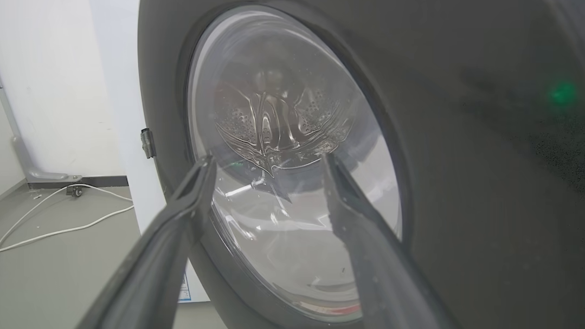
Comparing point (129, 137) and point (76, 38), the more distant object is point (76, 38).
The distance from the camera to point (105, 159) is 104.6 centimeters.
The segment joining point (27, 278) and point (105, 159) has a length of 49.8 centimeters.
